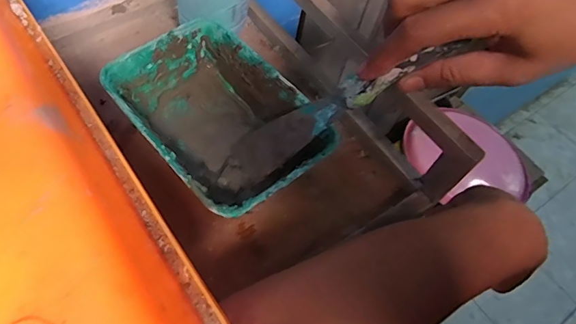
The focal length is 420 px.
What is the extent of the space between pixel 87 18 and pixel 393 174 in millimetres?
311

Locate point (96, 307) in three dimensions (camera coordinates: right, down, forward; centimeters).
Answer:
(-6.2, 4.7, 13.4)

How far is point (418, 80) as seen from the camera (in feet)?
0.918

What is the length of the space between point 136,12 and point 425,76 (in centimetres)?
27.7

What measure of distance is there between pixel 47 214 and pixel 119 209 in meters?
0.035

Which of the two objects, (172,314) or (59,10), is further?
(59,10)

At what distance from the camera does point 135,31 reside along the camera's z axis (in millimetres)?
394

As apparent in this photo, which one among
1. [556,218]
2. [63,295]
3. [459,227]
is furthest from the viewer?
[556,218]

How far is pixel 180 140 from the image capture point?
1.107 ft

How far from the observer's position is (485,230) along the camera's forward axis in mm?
310

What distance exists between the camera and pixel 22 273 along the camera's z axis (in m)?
0.140

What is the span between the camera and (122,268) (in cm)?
14.7

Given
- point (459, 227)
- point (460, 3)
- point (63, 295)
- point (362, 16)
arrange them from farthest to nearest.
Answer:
point (362, 16)
point (459, 227)
point (460, 3)
point (63, 295)

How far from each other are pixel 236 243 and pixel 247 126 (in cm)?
9.9

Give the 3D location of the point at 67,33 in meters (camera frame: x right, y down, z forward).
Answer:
(-0.204, -0.118, 0.368)

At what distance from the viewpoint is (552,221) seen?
7.262 ft

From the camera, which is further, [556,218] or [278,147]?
[556,218]

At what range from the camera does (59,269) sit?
14.0cm

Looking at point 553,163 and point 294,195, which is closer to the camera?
point 294,195

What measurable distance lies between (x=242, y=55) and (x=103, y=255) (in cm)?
23.8

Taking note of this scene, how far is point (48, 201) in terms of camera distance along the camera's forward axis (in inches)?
5.92

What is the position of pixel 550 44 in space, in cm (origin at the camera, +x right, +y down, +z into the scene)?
(14.2, -6.5, 24.2)

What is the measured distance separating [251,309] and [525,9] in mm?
209
